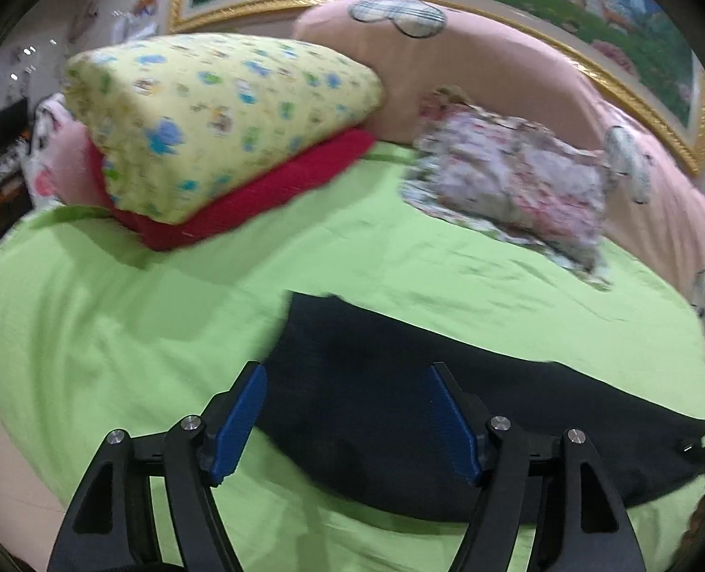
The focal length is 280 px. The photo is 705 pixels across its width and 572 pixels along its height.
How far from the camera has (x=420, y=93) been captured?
1.524 feet

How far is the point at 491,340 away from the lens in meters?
0.26

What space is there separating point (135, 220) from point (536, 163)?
616 mm

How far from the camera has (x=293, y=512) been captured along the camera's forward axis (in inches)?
5.02

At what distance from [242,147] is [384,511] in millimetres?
339

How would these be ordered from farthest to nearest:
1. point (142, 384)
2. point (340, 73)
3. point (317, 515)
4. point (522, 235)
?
point (522, 235)
point (340, 73)
point (142, 384)
point (317, 515)

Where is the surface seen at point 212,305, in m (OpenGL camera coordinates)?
(-0.121, -0.017, -0.224)

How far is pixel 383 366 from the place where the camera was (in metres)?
0.19

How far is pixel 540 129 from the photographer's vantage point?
0.39m

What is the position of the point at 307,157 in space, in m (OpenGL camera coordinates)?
(-0.069, 0.202, -0.407)

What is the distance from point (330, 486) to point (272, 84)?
38.9cm

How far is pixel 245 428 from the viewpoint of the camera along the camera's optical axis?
81mm

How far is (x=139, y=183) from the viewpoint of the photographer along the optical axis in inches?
7.06

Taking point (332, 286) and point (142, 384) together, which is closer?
point (142, 384)

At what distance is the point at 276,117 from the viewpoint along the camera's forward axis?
0.929 feet

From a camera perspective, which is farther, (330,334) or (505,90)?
(505,90)

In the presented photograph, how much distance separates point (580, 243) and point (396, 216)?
359 mm
